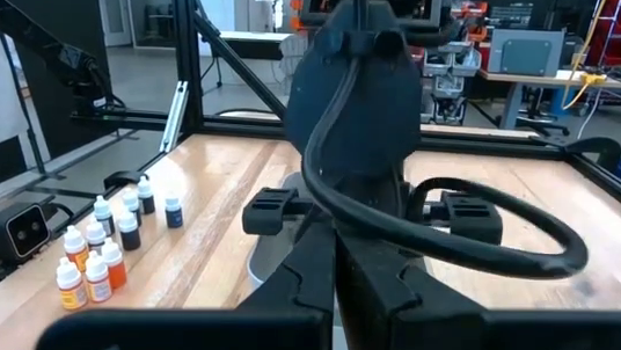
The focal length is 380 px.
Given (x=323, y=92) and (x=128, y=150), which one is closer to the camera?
(x=323, y=92)

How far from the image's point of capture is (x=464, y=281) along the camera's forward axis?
0.39m

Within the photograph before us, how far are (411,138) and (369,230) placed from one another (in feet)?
0.28

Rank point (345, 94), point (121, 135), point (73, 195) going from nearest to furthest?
point (345, 94), point (73, 195), point (121, 135)

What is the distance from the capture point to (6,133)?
208.4 cm

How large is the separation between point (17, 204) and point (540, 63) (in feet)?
7.81

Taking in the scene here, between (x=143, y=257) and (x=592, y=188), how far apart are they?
0.66 m

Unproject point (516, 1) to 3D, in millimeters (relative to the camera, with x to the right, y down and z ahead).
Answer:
(1949, -1645, 3593)

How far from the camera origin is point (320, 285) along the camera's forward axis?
0.07 metres

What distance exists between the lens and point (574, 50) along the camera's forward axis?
2.17m

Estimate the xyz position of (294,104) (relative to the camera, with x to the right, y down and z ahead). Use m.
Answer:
(-0.007, -0.033, 0.174)

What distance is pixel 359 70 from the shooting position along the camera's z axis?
0.17m

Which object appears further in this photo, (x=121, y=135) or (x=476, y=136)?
(x=121, y=135)

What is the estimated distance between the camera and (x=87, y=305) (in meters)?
0.33

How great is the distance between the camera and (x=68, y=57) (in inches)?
27.18

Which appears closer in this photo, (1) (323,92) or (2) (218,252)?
(1) (323,92)

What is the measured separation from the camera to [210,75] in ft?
16.24

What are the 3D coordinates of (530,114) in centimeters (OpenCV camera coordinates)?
(201.6, -56.1, 351.1)

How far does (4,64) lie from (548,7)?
4381 millimetres

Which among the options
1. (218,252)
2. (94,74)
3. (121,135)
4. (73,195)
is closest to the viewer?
(218,252)

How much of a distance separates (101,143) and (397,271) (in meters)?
3.31

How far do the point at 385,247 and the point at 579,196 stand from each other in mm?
622

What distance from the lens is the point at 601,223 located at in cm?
50.5
